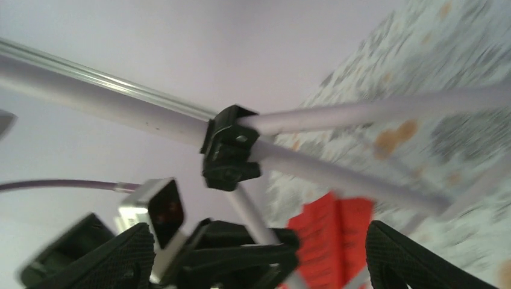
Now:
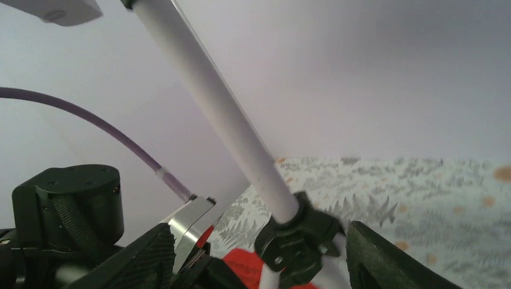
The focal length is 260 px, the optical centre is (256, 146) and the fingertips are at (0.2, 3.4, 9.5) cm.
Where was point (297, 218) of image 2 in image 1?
[209, 133]
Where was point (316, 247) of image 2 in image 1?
[235, 140]
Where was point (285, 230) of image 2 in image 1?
[206, 151]
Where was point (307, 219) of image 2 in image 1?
[215, 125]
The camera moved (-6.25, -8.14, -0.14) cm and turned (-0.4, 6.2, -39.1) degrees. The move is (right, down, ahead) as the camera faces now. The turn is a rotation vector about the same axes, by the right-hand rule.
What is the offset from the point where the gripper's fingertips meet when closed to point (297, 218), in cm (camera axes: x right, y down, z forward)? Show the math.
Same point in image 1: (209, 133)
Lens distortion: small
Without the rotation = (209, 133) rotated by (0.4, -6.2, 39.1) degrees = (201, 94)
Shift in y = 94 - 218 = -124 px
Pixels from centre = 94 - 146 = -52 px
Depth = (focal length × move down - pixels from centre × move ahead) / shift = (260 × (-8.14) - (-52) × (-0.14)) / (-124) = (-2116.4 - 7.28) / (-124) = -2123.68 / (-124) = 17.1 cm
Right of the camera = (x - centre x) × depth / focal length = (297 - 256) × 17.1 / 260 = 2.7 cm
Down from the camera = (y - centre y) × depth / focal length = (218 - 146) × 17.1 / 260 = 4.7 cm
From the fingertips = (right, down, depth) - fingertips = (2.7, 4.7, 17.1) - (0.2, 3.4, 9.5) = (2.5, 1.3, 7.6) cm
Between the fingers? no
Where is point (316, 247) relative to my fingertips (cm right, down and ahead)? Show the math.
Same point in image 1: (235, 140)
Lens distortion: small
Without the rotation = (235, 140) rotated by (0.4, -6.2, 39.1) degrees = (218, 117)
Shift in y = 117 - 247 = -130 px
Pixels from centre = 117 - 146 = -29 px
Depth = (focal length × move down - pixels from centre × move ahead) / shift = (260 × (-8.14) - (-29) × (-0.14)) / (-130) = (-2116.4 - 4.06) / (-130) = -2120.46 / (-130) = 16.3 cm
Right of the camera = (x - centre x) × depth / focal length = (316 - 256) × 16.3 / 260 = 3.8 cm
Down from the camera = (y - centre y) × depth / focal length = (247 - 146) × 16.3 / 260 = 6.3 cm
From the fingertips = (right, down, depth) - fingertips = (3.8, 6.3, 16.3) - (0.2, 3.4, 9.5) = (3.6, 2.9, 6.8) cm
Between the fingers? no
